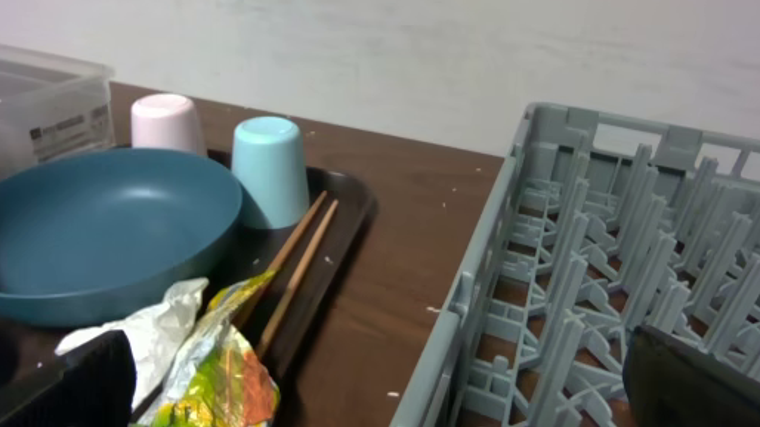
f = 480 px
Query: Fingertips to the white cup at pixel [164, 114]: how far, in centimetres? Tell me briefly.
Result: roughly 41 centimeters
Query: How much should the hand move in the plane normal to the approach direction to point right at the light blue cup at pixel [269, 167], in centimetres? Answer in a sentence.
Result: Move 10 centimeters to the left and 8 centimeters down.
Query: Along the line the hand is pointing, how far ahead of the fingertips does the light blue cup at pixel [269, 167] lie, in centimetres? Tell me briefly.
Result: About 31 centimeters.
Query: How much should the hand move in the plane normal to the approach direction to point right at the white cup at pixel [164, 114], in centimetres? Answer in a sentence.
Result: To line the gripper up with the white cup at pixel [164, 114] in its own frame, it should move 20 centimeters to the left and 4 centimeters down.
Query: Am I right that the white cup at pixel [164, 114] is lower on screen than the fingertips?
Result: No.
